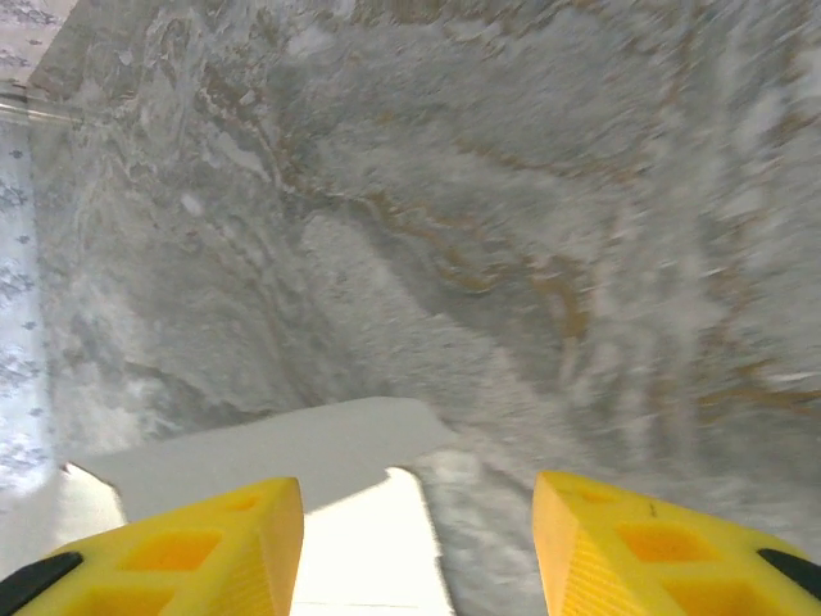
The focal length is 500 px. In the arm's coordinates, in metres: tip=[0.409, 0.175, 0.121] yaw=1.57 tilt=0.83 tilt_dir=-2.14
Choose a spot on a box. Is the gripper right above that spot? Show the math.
Box: pixel (366, 539)
Where the gripper would land: (621, 403)
Error right in the picture ~ -0.118 m
Error up in the picture ~ -0.081 m
Picture right, in the arm's axes = (cos(yaw), sin(yaw)) = (cos(1.57), sin(1.57)) = (0.001, 1.000)
Picture up, in the arm's axes = (-sin(yaw), cos(yaw)) = (-1.000, 0.001)
Move = error right * picture right + error up * picture up = -0.118 * (0.001, 1.000) + (-0.081) * (-1.000, 0.001) = (0.081, -0.118) m
Target = tip + move = (0.409, 0.175) + (0.081, -0.118) = (0.490, 0.057) m
Length of the move = sqrt(0.081**2 + (-0.118)**2) = 0.143 m
Lined up (within 0.02 m)? 0.143 >= 0.02, so no
